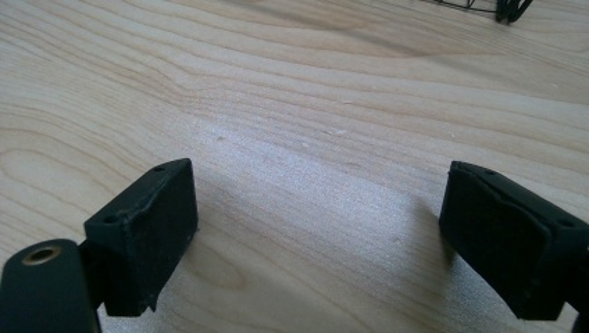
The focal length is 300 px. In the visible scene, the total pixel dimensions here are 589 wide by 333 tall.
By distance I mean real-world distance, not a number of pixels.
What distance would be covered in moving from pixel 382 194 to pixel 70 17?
167mm

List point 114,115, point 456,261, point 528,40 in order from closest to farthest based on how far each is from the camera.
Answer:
point 456,261 < point 114,115 < point 528,40

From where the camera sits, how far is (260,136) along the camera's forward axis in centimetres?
11.6

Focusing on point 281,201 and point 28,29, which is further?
point 28,29

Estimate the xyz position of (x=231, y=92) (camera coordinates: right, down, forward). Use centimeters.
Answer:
(-2.6, -3.1, 12.5)

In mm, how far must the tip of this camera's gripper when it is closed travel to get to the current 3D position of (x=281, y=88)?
44

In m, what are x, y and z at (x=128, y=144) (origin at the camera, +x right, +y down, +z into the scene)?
(-0.063, -0.008, 0.114)

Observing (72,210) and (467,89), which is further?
(467,89)

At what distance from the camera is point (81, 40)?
0.454 ft

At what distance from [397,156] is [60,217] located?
120mm

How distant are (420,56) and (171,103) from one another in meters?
0.11

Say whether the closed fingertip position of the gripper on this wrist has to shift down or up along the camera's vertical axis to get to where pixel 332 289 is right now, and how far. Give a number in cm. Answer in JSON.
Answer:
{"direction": "down", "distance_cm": 3.1}

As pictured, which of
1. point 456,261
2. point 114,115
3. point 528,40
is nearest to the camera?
point 456,261

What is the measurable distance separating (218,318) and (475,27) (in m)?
0.17

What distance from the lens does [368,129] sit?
117mm

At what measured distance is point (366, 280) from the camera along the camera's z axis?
9.3 centimetres

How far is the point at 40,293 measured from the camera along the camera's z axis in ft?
0.16

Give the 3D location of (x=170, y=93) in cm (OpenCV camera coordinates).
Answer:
(-5.1, -3.0, 12.5)

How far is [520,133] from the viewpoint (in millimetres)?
117

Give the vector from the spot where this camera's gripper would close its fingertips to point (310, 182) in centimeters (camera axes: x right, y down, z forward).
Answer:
(-0.3, -0.1, -0.5)

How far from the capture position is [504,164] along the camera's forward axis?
0.11 metres

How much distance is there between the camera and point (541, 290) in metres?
0.06

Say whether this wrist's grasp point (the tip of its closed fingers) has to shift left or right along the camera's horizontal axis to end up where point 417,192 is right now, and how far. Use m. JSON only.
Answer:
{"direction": "right", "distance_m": 0.035}

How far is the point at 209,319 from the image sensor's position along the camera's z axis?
88mm

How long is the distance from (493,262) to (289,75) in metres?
0.10

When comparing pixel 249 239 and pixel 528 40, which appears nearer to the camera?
pixel 249 239

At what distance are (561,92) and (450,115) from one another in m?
0.05
